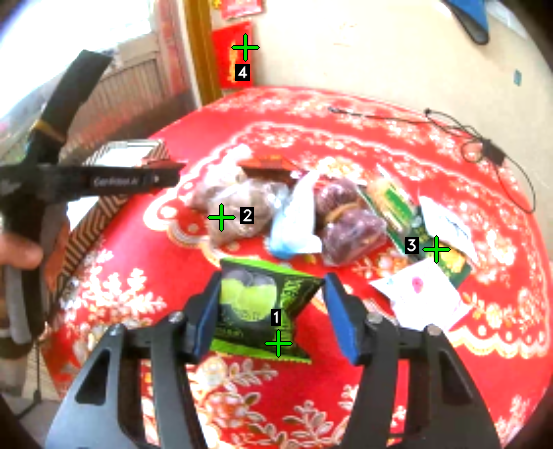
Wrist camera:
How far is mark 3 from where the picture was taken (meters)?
Close to 0.153 metres.
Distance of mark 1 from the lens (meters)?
Its depth is about 0.087 metres.
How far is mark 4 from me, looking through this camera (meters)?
Looks like 0.510 metres.
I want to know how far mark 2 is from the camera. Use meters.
It's about 0.179 metres away.
